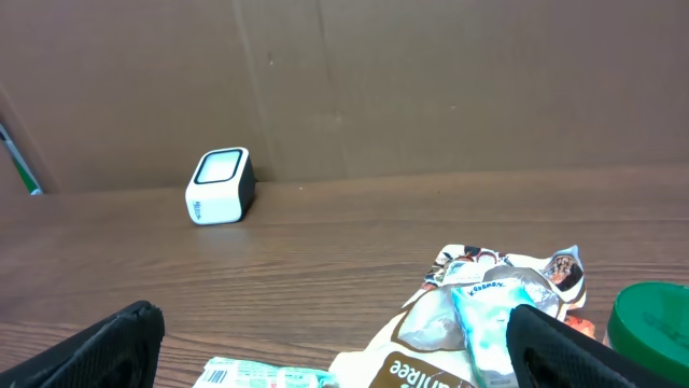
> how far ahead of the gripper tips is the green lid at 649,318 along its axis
Approx. 8.0 centimetres.
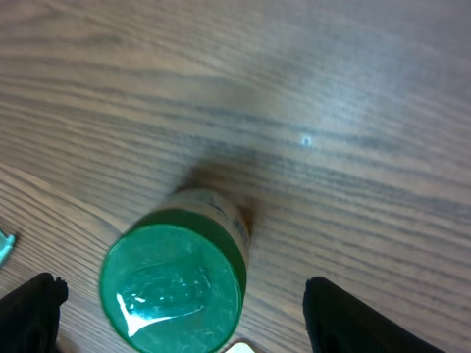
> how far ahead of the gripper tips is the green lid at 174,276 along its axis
Approx. 3.4 centimetres.
